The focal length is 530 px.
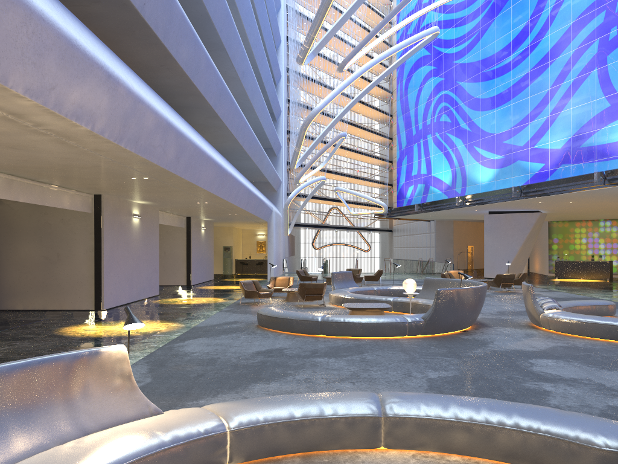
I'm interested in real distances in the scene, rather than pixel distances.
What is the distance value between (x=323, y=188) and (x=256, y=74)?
1935cm

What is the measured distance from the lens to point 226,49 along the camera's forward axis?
18.2m

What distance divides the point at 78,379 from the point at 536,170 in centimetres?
2596

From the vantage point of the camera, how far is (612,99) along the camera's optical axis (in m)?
21.8

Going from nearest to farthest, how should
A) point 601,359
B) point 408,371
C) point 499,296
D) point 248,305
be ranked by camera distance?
point 408,371 → point 601,359 → point 248,305 → point 499,296

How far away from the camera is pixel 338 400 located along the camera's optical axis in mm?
4833

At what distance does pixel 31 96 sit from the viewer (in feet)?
19.4

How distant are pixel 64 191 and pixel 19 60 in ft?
30.5

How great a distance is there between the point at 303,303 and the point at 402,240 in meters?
39.8

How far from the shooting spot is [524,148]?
26984mm

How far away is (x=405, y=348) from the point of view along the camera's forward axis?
9591 millimetres

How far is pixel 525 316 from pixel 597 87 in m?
13.6

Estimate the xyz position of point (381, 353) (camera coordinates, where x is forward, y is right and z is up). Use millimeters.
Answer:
(9155, 1234, -1769)

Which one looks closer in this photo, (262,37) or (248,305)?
(248,305)

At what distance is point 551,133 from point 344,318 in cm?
1917

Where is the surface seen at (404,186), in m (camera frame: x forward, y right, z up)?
(40.08, 7.17, 4.78)

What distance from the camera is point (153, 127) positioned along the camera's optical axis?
950 cm

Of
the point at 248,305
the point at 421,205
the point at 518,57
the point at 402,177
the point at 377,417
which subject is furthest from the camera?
the point at 402,177

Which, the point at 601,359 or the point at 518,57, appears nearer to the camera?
the point at 601,359

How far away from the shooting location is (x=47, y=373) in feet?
13.0

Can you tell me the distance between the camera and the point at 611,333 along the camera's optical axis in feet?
33.4

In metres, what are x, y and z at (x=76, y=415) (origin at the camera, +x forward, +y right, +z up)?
(4.05, -1.76, -1.25)

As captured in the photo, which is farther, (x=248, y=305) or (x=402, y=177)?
(x=402, y=177)
